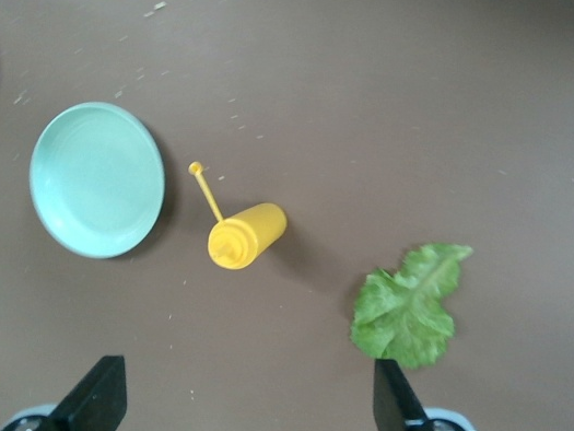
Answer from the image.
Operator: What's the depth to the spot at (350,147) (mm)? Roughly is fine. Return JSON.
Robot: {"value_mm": 488}
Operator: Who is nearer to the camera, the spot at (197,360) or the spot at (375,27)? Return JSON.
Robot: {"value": "spot at (375,27)"}
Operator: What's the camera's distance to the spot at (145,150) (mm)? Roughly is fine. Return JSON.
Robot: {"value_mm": 536}
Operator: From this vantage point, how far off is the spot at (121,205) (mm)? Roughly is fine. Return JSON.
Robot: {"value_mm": 559}
